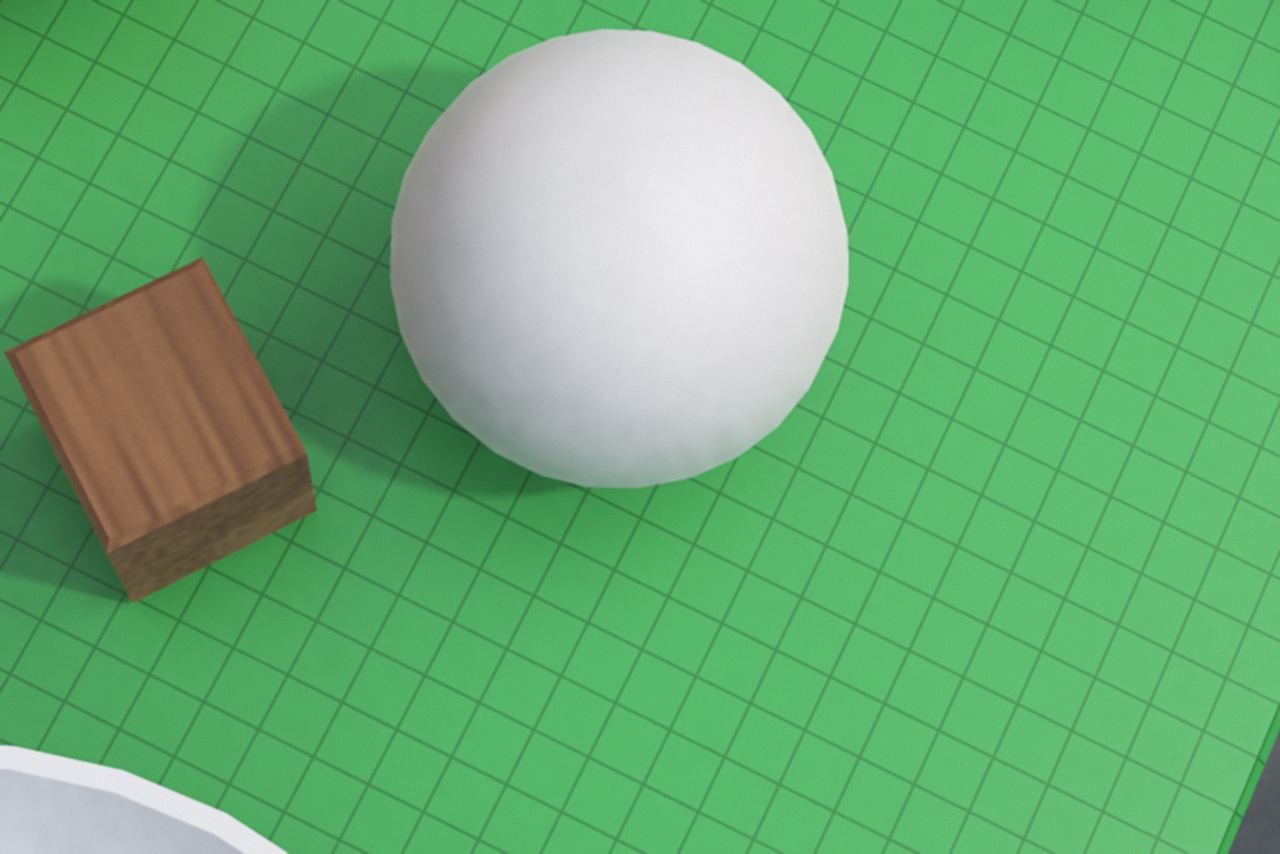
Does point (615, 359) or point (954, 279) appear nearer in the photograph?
point (615, 359)

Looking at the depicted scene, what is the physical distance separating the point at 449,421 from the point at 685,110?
0.249 feet

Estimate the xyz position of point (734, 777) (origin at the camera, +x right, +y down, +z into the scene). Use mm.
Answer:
(14, 53, 402)

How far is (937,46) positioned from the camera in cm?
43.6

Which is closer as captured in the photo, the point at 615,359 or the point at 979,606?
the point at 615,359

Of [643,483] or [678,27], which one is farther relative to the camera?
[678,27]

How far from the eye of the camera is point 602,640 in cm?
40.6

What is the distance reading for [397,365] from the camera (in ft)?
1.361

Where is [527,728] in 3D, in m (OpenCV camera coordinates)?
(-0.017, 0.046, 0.401)

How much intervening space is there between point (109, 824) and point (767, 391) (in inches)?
4.21

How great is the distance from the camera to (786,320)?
36.5 cm

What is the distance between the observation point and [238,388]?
37.4cm

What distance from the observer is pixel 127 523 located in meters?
0.368

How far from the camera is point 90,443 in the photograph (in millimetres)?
370

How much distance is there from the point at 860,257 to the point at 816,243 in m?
0.058

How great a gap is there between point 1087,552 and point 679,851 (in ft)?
0.262

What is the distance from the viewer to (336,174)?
0.423 meters

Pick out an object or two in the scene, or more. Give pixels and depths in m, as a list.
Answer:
- block (166,428): 0.372 m
